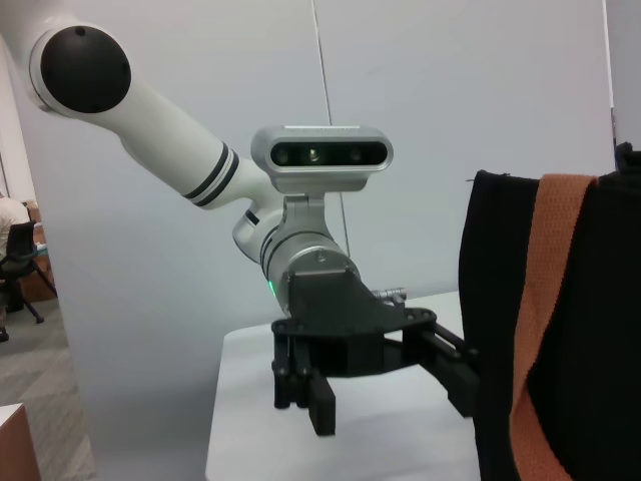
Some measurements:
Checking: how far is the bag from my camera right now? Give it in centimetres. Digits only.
29.2
